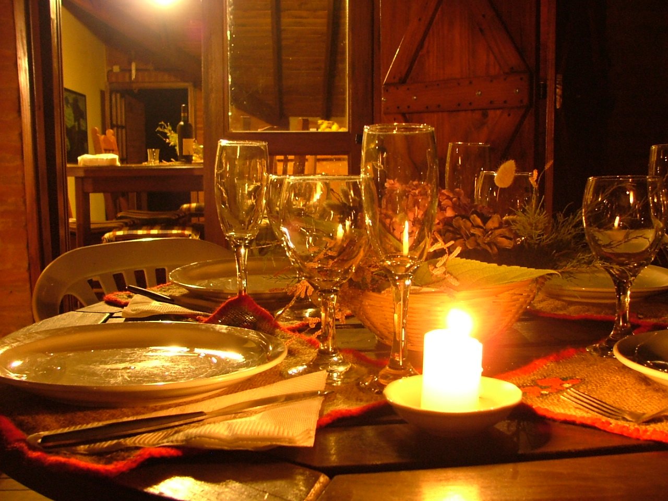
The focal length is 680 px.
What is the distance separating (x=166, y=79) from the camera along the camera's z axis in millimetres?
9203

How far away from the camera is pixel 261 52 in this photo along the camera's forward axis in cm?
347

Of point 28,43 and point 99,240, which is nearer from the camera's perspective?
point 28,43

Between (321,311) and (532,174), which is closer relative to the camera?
(321,311)

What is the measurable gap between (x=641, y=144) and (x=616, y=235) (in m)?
4.09

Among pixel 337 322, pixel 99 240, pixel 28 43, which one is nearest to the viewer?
pixel 337 322

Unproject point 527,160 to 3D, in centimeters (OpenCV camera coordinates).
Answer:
(88, -41, 310)

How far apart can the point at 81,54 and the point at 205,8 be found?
552cm

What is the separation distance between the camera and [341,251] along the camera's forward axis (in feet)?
2.23

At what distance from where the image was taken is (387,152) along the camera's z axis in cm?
66

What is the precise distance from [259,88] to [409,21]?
31.9 inches

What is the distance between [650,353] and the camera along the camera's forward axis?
673mm

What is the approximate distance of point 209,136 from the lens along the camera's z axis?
329cm

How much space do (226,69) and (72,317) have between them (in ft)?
7.93

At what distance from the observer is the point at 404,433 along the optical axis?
1.82 ft

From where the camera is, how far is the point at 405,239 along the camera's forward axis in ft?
2.17

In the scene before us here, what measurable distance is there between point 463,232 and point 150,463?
0.53m

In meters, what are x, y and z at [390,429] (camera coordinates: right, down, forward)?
(0.05, 0.15, 0.57)

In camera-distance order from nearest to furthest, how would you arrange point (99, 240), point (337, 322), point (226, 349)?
1. point (226, 349)
2. point (337, 322)
3. point (99, 240)

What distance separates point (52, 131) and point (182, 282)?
2.29m

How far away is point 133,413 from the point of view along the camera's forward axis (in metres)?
0.59

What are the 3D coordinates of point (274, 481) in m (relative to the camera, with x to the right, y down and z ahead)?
(-0.04, 0.16, 0.46)

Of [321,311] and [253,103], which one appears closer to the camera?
[321,311]
